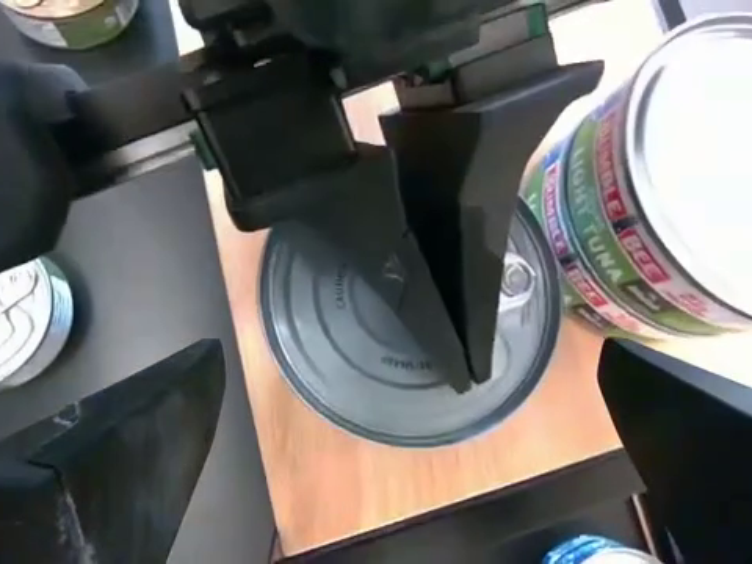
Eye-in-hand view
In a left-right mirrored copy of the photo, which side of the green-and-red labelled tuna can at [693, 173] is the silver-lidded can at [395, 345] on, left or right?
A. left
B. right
B
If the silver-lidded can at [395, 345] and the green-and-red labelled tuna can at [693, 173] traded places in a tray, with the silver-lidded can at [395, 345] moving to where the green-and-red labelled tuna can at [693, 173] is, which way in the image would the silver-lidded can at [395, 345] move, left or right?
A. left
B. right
B
